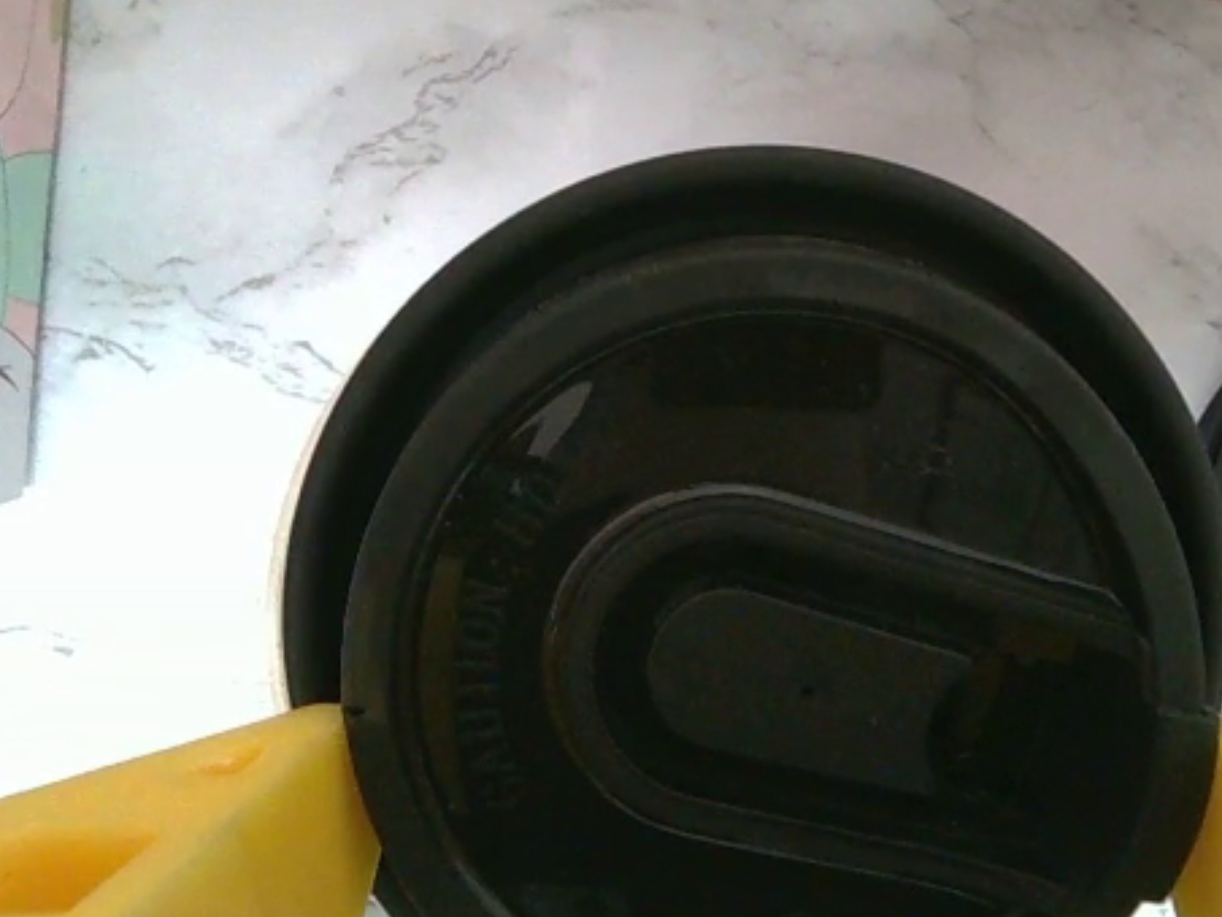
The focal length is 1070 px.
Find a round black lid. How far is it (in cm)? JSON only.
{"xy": [755, 599], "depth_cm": 8.8}
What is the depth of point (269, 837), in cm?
7.5
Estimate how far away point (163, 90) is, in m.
0.208
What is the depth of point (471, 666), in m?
0.090
